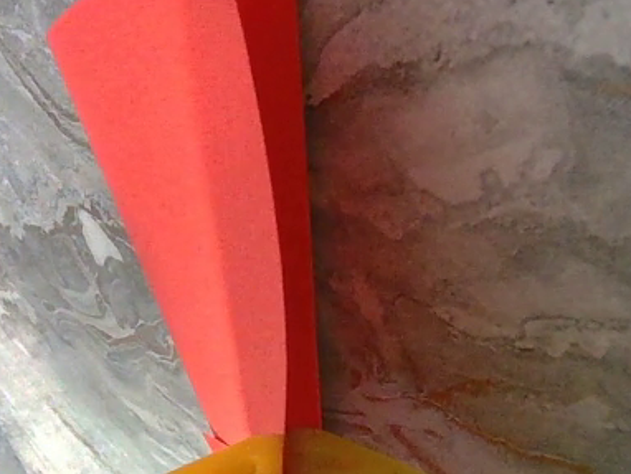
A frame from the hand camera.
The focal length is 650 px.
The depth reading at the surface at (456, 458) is 107 mm.
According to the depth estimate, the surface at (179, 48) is 99 mm from the camera.
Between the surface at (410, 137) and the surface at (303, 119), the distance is 19 mm.
